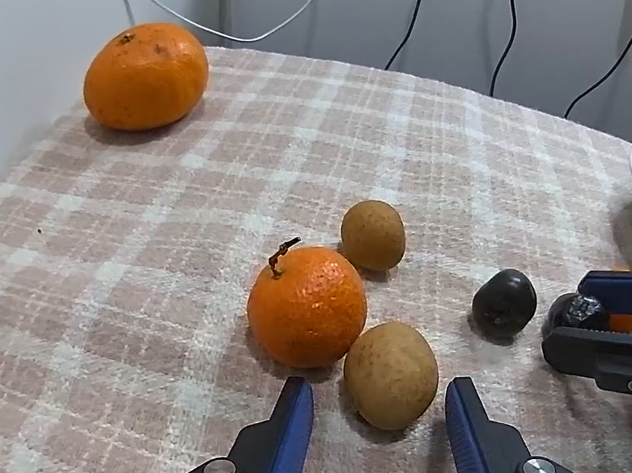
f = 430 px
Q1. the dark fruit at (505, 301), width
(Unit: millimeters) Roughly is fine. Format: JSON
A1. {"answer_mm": 25}

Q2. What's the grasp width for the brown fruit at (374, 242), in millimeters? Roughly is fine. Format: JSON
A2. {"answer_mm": 24}

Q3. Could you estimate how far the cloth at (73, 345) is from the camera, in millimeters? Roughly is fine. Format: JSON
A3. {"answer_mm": 114}

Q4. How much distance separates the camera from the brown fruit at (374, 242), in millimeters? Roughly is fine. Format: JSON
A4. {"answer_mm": 155}

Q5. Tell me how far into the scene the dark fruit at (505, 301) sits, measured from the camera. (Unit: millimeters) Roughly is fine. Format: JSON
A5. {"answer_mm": 146}

